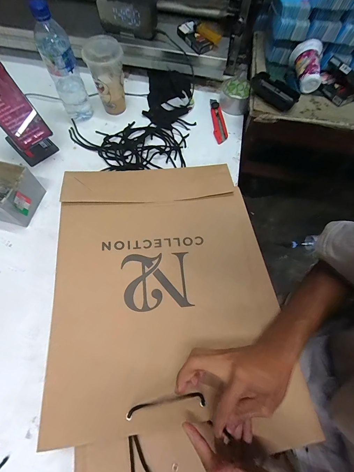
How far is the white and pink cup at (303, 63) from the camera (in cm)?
55.4
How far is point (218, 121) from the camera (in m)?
0.619
